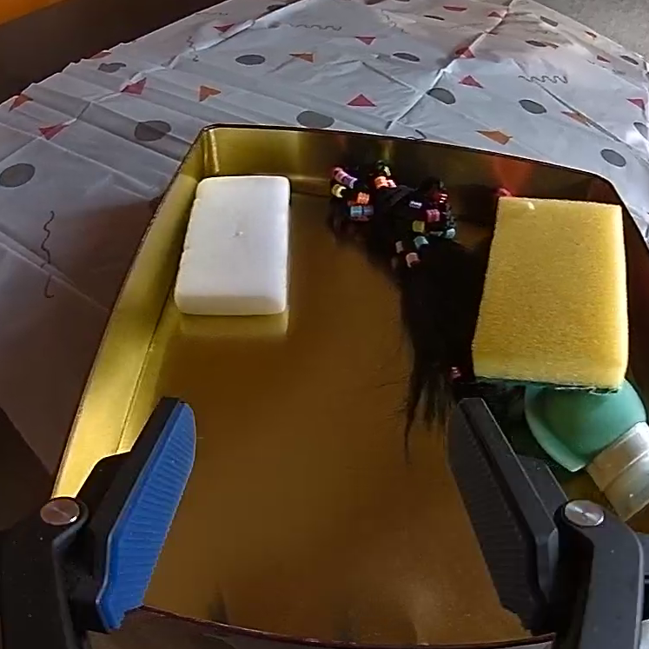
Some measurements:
If something struck the green bottle near (588,423) on its right as seen in the photo, would the green bottle near (588,423) move toward the middle or the edge of the frame?
Answer:
the middle
If the white sponge near (235,244) drifted to the left in the image, would it gain clearance from the green bottle near (588,423)?
Answer:
yes
Viewed from the camera, which direction does the white sponge near (235,244) move if it trades places with the yellow sponge near (552,291): left or right?
Answer:
right
After applying np.flipud to the image, which would appear higher, the green bottle near (588,423) or the white sponge near (235,244)?
Answer:
the green bottle
Moving the gold tray near (124,353) which way, left or right, would make it less off-centre in the picture?
Answer:
right
Moving the yellow sponge near (552,291) the greatest distance sideways to touch a side border, which border, left or right, would it touch?
Answer:
left
